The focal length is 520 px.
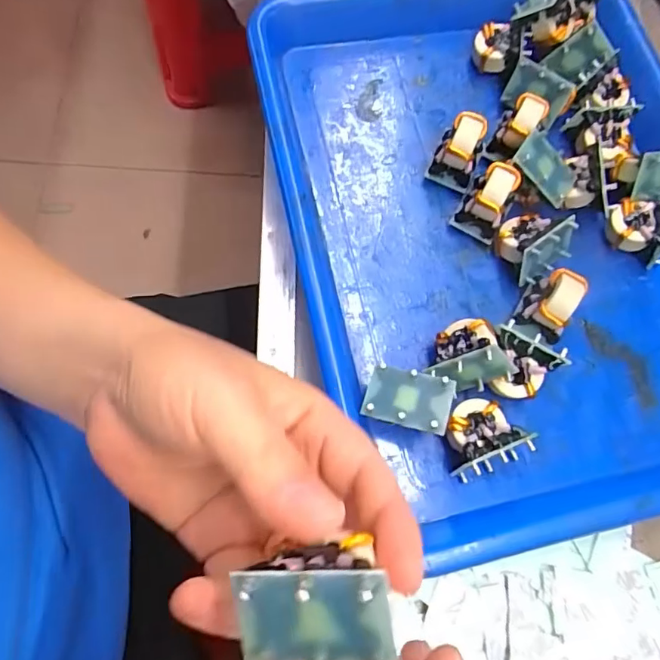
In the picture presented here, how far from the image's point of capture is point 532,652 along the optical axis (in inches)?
9.07

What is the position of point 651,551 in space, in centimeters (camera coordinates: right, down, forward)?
(15.8, 10.9, 25.3)

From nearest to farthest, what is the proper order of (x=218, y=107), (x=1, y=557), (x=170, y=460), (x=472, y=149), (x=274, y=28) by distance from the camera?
(x=170, y=460), (x=1, y=557), (x=472, y=149), (x=274, y=28), (x=218, y=107)

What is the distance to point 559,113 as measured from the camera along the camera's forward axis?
0.317m

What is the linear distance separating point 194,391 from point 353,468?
0.055m

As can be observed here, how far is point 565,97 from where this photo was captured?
0.992 ft

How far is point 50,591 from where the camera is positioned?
0.256 meters

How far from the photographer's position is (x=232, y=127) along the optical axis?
46.85 inches

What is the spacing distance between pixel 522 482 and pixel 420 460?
0.171 ft

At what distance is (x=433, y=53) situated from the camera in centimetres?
34.1

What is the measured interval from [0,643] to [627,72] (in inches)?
17.99

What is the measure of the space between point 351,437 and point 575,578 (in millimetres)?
151

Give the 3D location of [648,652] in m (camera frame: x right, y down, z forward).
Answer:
(0.147, 0.149, 0.237)

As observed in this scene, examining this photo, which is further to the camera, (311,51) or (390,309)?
(311,51)

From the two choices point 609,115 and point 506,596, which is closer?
point 506,596

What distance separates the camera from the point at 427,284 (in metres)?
0.291

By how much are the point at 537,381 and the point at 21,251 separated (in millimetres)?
257

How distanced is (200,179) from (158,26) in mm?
305

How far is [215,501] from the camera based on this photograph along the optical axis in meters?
0.181

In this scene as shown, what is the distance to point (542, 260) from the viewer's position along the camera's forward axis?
28.5 cm

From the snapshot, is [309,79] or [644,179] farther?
[309,79]

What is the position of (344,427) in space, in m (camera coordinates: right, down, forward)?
(0.005, 0.033, 0.174)

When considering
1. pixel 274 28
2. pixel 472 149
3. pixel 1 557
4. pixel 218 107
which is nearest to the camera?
pixel 1 557
